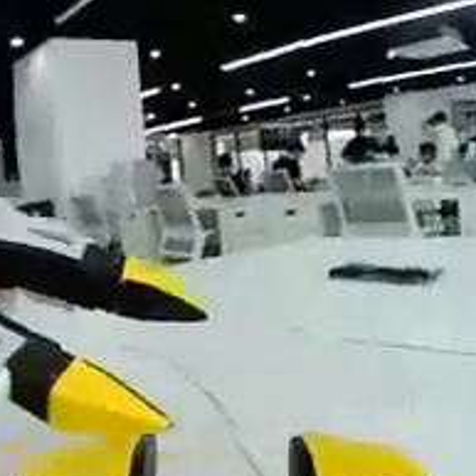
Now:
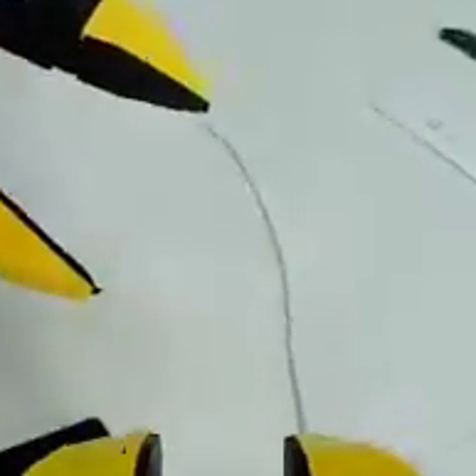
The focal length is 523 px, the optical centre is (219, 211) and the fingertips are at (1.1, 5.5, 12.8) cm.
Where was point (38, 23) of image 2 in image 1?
[88, 275]
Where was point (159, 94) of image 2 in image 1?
[173, 313]
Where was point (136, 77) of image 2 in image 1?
[159, 304]
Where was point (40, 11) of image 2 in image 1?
[90, 266]
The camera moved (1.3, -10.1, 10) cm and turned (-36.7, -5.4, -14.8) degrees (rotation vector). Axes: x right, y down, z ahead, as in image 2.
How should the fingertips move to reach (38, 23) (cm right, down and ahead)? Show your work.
Match in image 1: (88, 275)
Lens distortion: too large to triangulate
Estimated depth ≈ 14.6 cm
Right of the camera ≈ -5.6 cm
Down from the camera ≈ -5.8 cm
From the fingertips = (right, down, depth) - fingertips = (-5.6, -5.8, 14.6) - (1.1, 5.5, 12.8) = (-6.7, -11.3, 1.8) cm
Is that point where the fingertips would close? no
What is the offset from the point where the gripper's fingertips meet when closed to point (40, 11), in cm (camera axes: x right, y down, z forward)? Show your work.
Match in image 1: (90, 266)
Lens distortion: too large to triangulate
Estimated depth ≈ 14.6 cm
Right of the camera ≈ -5.5 cm
Down from the camera ≈ -6.2 cm
From the fingertips = (right, down, depth) - fingertips = (-5.5, -6.2, 14.6) - (1.1, 5.5, 12.8) = (-6.6, -11.7, 1.8) cm
Is that point where the fingertips would close? no
